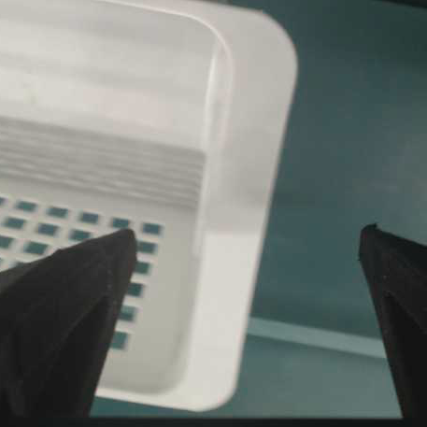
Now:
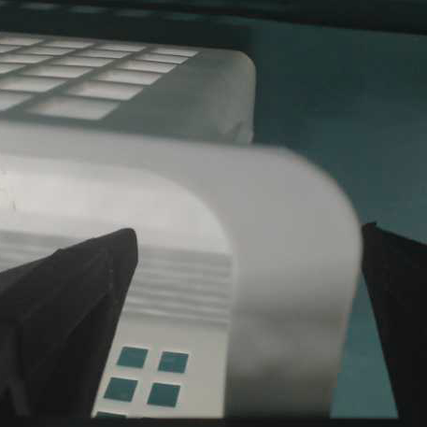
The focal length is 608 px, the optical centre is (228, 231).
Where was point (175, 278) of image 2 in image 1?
[156, 167]
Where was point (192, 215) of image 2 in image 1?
[174, 117]
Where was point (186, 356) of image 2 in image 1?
[161, 226]
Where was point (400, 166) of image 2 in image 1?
[329, 89]
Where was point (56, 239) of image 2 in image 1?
[65, 130]
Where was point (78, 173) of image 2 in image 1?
[89, 77]
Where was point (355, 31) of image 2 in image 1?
out of view
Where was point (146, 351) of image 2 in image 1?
[129, 222]
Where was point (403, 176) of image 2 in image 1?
[330, 96]
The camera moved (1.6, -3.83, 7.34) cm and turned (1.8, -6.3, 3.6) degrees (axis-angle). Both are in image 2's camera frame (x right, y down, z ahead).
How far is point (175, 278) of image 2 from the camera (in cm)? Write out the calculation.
In image 1: (156, 167)
Lens distortion: small
Corrected for the turn = (156, 167) rotated by (-1.8, 6.3, -3.6) degrees = (220, 189)
Parallax in y = 189 − 278 = -89 px
Pixels from centre = 189 − 231 = -42 px
Depth = (focal length × move down − pixels from centre × move ahead) / parallax = (608 × (-3.83) − (-42) × 7.34) / (-89) = (-2328.64 − (-308.28)) / (-89) = -2020.36 / (-89) = 22.7 cm
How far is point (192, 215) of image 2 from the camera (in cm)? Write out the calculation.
In image 1: (174, 117)
Lens distortion: small
Corrected for the turn = (174, 117) rotated by (-1.8, 6.3, -3.6) degrees = (235, 139)
Parallax in y = 139 − 215 = -76 px
Pixels from centre = 139 − 231 = -92 px
Depth = (focal length × move down − pixels from centre × move ahead) / parallax = (608 × (-3.83) − (-92) × 7.34) / (-76) = (-2328.64 − (-675.28)) / (-76) = -1653.36 / (-76) = 21.8 cm
